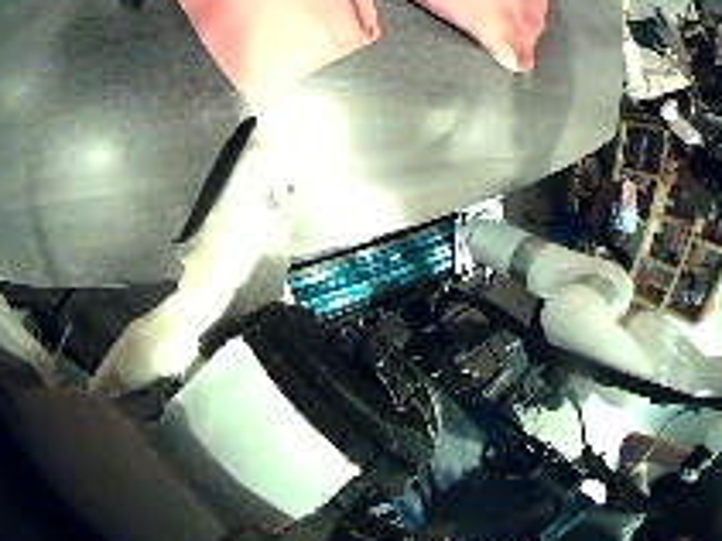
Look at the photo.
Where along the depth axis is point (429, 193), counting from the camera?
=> Roughly 32.2 centimetres from the viewpoint.
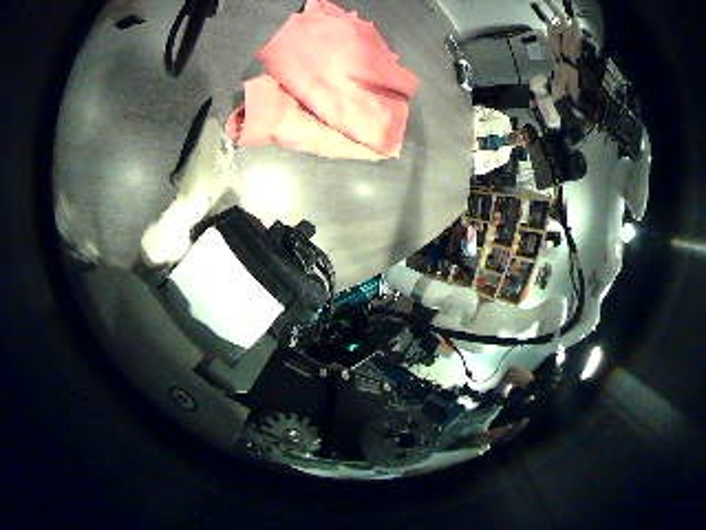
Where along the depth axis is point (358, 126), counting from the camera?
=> Roughly 26.0 centimetres from the viewpoint.
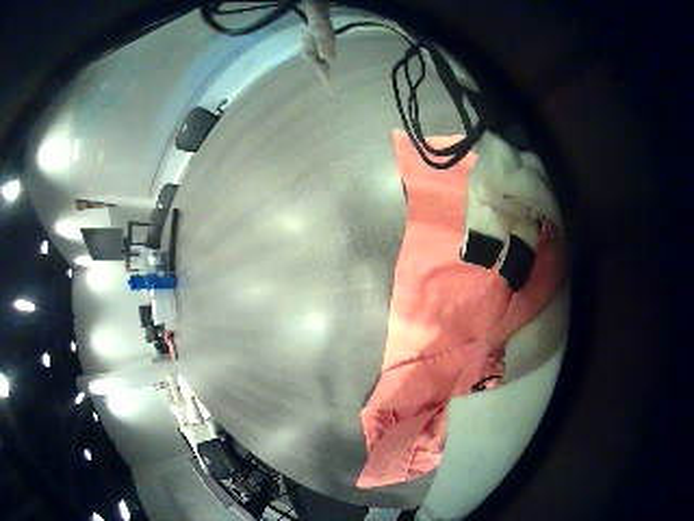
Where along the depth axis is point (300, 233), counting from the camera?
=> Roughly 22.0 centimetres from the viewpoint.
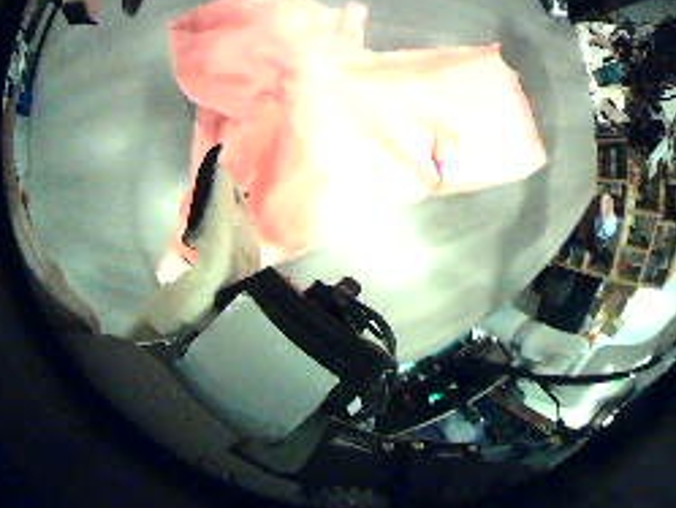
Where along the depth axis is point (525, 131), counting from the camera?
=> Roughly 22.7 centimetres from the viewpoint.
